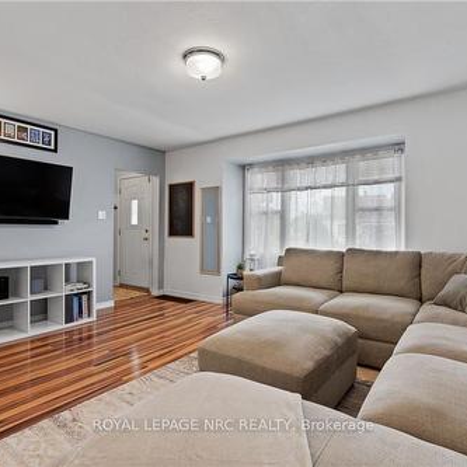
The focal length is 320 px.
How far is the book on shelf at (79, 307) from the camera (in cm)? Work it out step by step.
Edges: (77, 293), (77, 321)
Physical size ≈ 33.5 cm
Apparent size = 321 - 293 = 28 px
Distance = focal length × physical size / apparent size = 320 × 33.5 / 28 = 382.9 cm
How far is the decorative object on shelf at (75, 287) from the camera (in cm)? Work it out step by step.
Edges: (64, 288), (90, 285)
Physical size ≈ 30.7 cm
Apparent size = √((90 - 64)² + (288 - 285)²) = 26 px
Distance = focal length × physical size / apparent size = 320 × 30.7 / 26 = 377.8 cm
